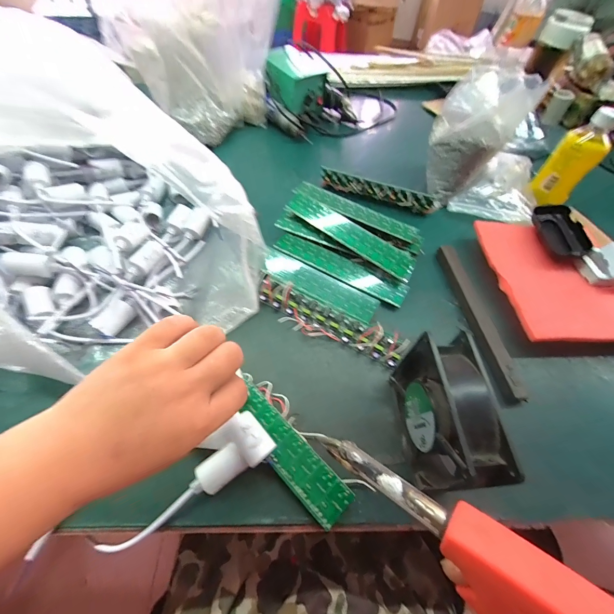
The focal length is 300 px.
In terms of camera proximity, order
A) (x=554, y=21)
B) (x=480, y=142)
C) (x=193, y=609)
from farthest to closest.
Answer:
(x=554, y=21), (x=480, y=142), (x=193, y=609)

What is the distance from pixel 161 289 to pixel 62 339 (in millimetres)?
121

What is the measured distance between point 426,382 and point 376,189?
37.4 cm

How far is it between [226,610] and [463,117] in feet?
2.365

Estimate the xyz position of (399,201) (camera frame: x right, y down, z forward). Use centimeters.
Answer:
(16.4, -18.7, 53.3)

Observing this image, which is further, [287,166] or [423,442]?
[287,166]

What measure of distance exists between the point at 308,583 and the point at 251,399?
226 millimetres

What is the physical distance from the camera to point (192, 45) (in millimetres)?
554

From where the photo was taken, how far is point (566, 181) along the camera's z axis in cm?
52.2

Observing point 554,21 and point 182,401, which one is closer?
point 182,401

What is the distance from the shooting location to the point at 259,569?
0.370 m

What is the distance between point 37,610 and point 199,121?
133.3 cm

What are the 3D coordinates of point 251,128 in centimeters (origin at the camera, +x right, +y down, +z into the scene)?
(-13.0, -41.8, 70.4)

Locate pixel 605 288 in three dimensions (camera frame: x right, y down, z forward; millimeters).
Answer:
(403, -26, 407)

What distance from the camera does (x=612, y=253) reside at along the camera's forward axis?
1.384 feet

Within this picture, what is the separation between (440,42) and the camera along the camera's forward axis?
97.6 centimetres

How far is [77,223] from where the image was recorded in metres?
0.452

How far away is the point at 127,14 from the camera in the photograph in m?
0.495

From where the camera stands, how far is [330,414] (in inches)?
13.24

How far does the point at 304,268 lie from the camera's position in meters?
0.429

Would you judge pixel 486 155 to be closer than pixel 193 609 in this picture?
No

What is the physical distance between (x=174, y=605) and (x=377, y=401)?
344mm

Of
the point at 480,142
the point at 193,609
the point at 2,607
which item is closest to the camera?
the point at 193,609
